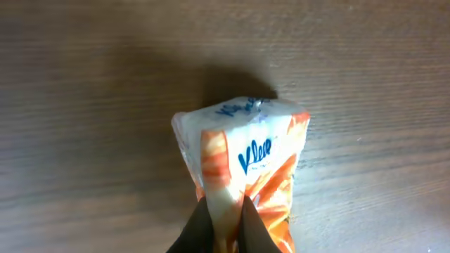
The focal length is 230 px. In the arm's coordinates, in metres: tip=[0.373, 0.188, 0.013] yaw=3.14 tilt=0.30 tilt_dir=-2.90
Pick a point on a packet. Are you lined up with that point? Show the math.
Packet: at (241, 136)
Spot straight below the gripper: (211, 184)
Offset right in the image ≈ 0.002 m
Offset up in the image ≈ 0.039 m
Image right, in the arm's axes = (cos(yaw), sin(yaw)) = (cos(3.14), sin(3.14)) = (-1.000, 0.002)
Image up, in the arm's axes = (-sin(yaw), cos(yaw)) = (-0.002, -1.000)
Move = offset right × image right + offset up × image up = 0.002 × (-1.000, 0.002) + 0.039 × (-0.002, -1.000) = (-0.002, -0.039) m
New position = tip + move = (0.373, 0.188) + (-0.002, -0.039) = (0.371, 0.149) m
Length of the move = √((-0.002)² + (-0.039)²) = 0.039 m
Lined up (within 0.02 m)? 0.039 ≥ 0.02, so no
